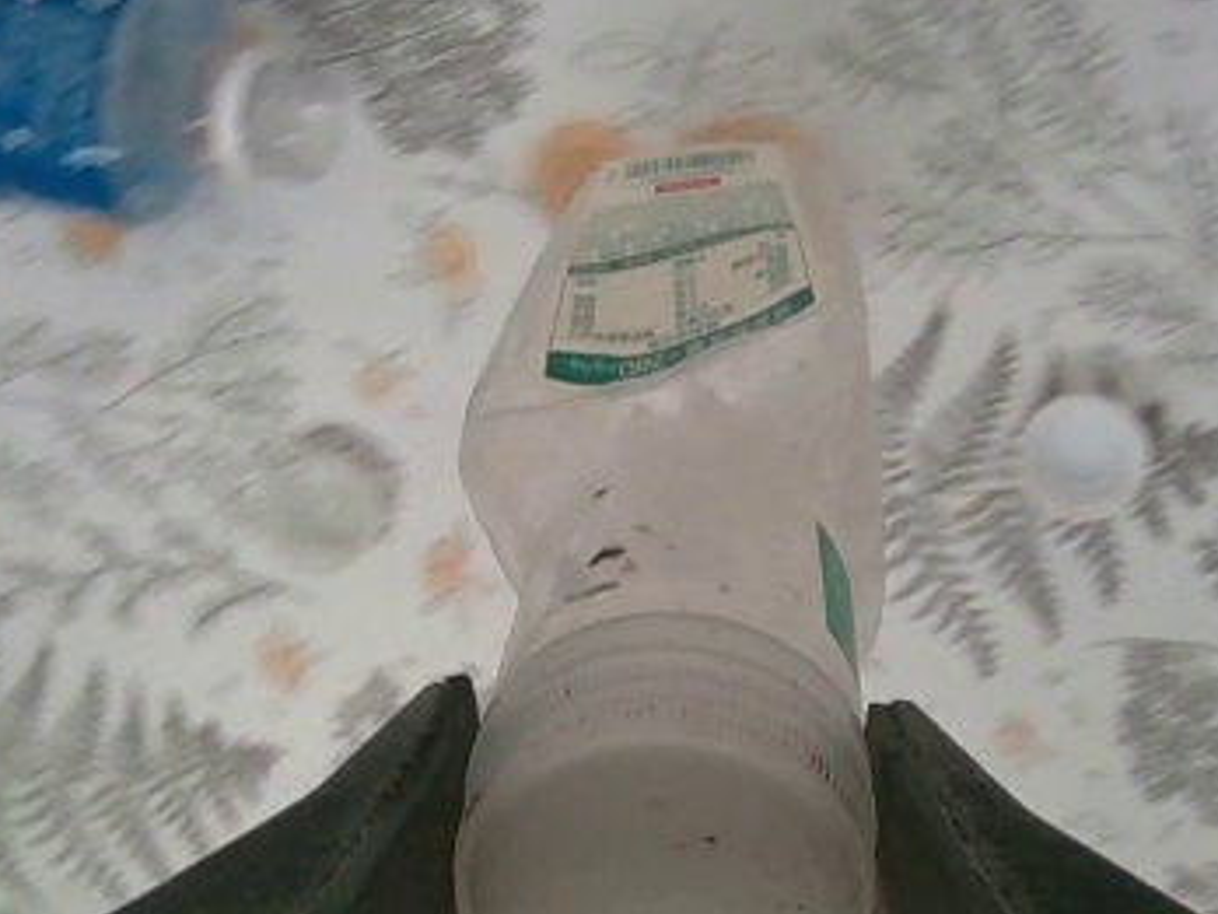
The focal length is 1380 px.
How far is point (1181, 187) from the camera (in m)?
0.326
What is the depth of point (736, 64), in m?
0.338
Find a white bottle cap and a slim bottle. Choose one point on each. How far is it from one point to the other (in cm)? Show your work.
White bottle cap: at (1079, 449), depth ≈ 34.8 cm
Slim bottle: at (680, 467), depth ≈ 16.6 cm
Offset across the image ≈ 10.0 cm
Depth offset = 34.8 − 16.6 = 18.2 cm
Straight-line distance = √(offset across the image² + depth offset²) = √(10.0² + 18.2²) = 20.8 cm
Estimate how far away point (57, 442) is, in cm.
40.4
